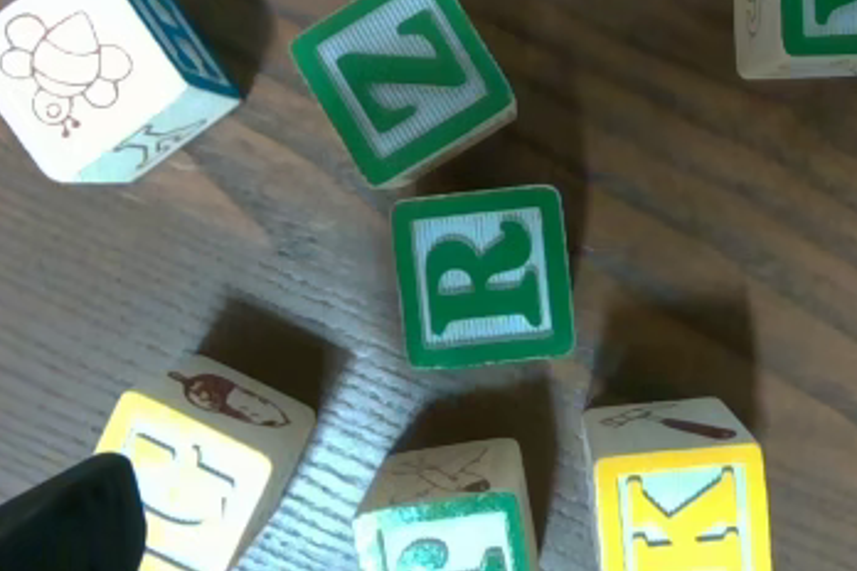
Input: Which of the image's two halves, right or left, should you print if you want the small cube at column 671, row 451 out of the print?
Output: Left.
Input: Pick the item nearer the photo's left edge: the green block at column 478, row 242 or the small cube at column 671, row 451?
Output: The green block.
